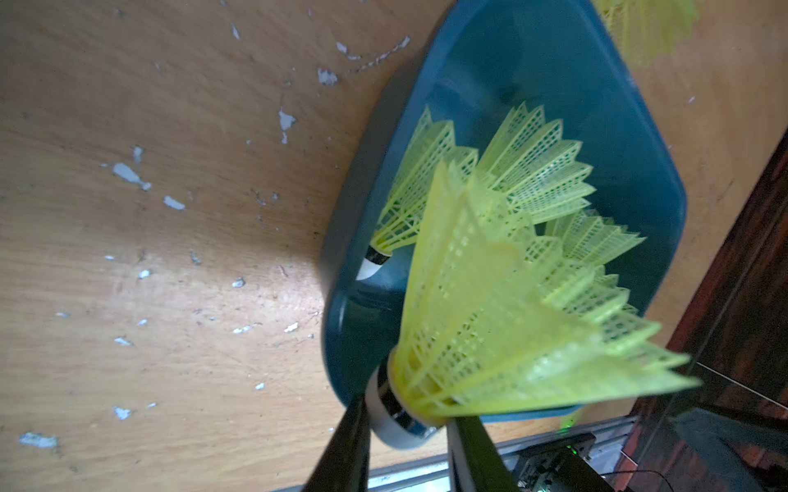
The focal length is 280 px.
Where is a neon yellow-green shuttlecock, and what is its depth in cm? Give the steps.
Position in the image: (529, 166)
Opposite edges: (498, 129), (580, 208)
Span in the image = sqrt((580 - 498)^2 + (208 - 129)^2) = 114 px
Physical span ≈ 6.7 cm
Depth = focal length * physical span / span in the image = 280 * 6.7 / 114 = 16.5 cm
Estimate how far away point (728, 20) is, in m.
0.265
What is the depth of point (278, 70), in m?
0.115
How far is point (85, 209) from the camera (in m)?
0.102
